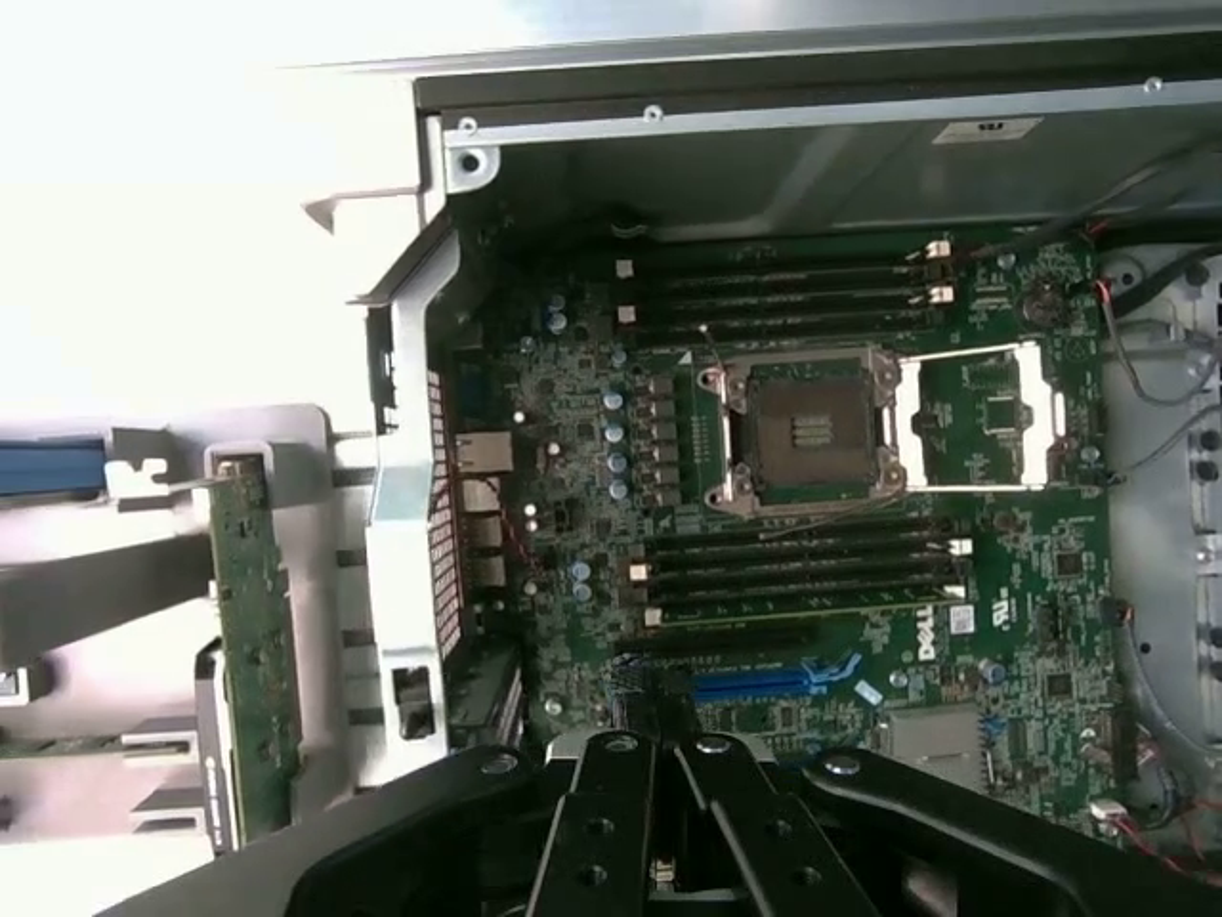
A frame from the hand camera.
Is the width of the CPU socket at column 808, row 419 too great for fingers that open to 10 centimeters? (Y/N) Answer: N
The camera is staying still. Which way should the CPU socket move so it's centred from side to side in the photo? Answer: left
